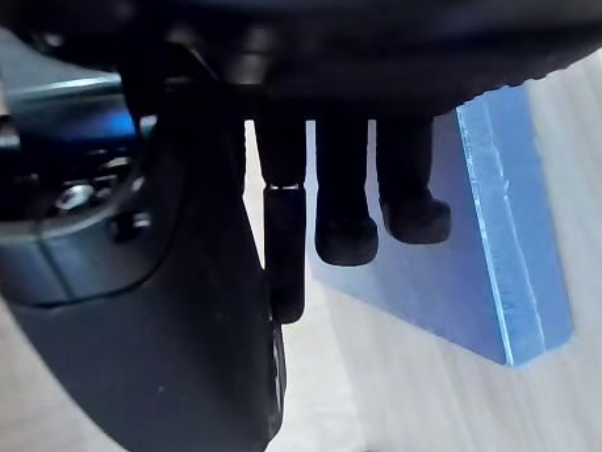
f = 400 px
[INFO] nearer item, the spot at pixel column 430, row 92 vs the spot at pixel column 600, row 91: the spot at pixel column 430, row 92
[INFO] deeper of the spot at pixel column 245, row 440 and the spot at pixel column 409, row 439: the spot at pixel column 409, row 439
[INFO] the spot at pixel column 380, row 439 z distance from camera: 41.7cm
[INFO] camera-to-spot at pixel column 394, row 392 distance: 36.5cm
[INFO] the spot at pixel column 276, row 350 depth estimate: 9.3cm
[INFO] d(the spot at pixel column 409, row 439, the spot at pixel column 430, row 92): 37.4cm
